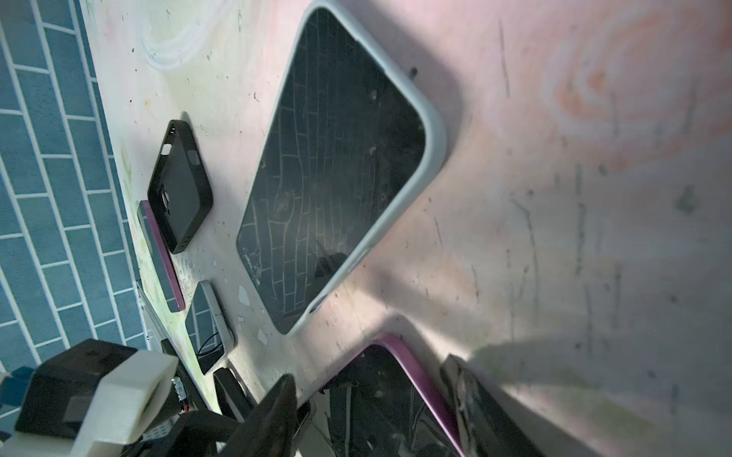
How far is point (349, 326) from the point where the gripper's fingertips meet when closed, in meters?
0.041

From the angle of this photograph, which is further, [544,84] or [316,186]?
[316,186]

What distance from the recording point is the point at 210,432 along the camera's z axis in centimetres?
18.1

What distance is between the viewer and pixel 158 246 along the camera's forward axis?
33.8cm

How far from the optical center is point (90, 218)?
20.14 inches

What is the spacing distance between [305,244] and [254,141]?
0.076m

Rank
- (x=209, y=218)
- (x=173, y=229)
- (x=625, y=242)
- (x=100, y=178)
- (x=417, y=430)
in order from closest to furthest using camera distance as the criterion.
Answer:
(x=625, y=242), (x=417, y=430), (x=209, y=218), (x=173, y=229), (x=100, y=178)

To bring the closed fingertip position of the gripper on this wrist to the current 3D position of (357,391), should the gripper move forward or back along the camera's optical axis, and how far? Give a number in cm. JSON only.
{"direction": "forward", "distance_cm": 3.1}

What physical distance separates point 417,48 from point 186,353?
1.623 ft

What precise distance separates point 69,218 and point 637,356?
0.774 meters

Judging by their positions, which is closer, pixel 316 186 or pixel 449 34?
pixel 449 34

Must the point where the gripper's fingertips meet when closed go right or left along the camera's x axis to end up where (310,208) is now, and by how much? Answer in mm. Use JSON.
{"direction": "left", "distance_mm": 27}

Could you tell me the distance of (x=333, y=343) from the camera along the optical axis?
0.144m

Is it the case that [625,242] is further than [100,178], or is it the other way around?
[100,178]

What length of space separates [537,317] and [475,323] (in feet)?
0.063

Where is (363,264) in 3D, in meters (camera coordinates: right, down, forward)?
(-0.004, 0.011, 0.117)

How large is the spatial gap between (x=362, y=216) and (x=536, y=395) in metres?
0.078

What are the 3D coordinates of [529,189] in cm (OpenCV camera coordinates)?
(4.3, -1.3, 7.0)

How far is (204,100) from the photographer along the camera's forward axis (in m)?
0.185

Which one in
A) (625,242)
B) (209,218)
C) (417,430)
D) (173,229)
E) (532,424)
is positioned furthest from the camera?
(173,229)

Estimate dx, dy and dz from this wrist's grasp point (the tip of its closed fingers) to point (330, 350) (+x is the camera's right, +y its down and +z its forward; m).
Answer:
(-0.023, 0.009, 0.053)

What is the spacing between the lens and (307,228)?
0.394 feet

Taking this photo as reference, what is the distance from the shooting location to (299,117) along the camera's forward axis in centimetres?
10.8

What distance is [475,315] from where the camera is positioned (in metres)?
0.088

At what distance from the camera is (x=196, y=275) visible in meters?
0.285

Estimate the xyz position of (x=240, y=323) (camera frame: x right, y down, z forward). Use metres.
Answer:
(-0.117, 0.070, 0.229)

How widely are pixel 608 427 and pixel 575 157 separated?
0.226 ft
